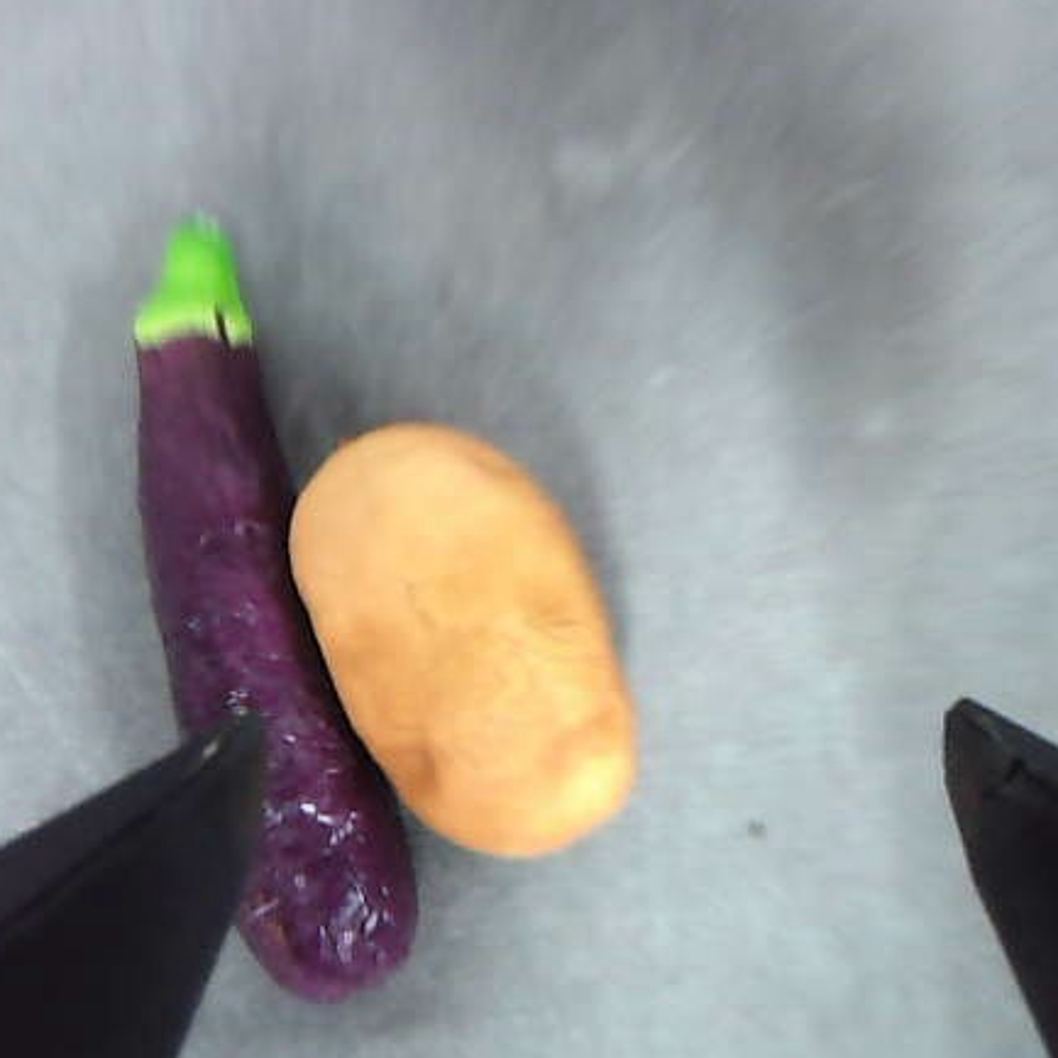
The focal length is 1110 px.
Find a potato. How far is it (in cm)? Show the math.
Pixel: (448, 587)
Endpoints: (383, 427), (552, 849)
Span in the image = √((552 - 383)² + (849 - 427)²) = 455 px
Physical span ≈ 9.5 cm
Distance = focal length · physical span / span in the image = 1110 · 9.5 / 455 = 23.2 cm
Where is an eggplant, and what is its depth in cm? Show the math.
Pixel: (328, 912)
Endpoints: (153, 295), (353, 990)
Span in the image = √((353 - 153)² + (990 - 295)²) = 723 px
Physical span ≈ 15.8 cm
Distance = focal length · physical span / span in the image = 1110 · 15.8 / 723 = 24.3 cm
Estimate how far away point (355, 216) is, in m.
0.28
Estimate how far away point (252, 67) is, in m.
0.28
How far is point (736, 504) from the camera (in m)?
0.28
